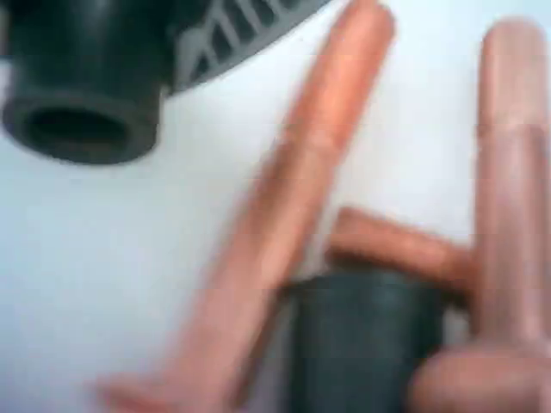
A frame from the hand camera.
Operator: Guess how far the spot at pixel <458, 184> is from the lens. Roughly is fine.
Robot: 161 mm.
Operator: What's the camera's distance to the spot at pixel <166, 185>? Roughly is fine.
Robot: 151 mm.
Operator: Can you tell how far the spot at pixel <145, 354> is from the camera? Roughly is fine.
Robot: 175 mm.
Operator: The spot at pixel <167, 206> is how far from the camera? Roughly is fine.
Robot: 154 mm.
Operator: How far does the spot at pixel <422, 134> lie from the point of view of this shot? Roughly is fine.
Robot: 154 mm.
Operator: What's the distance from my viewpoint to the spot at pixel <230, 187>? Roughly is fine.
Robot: 154 mm.
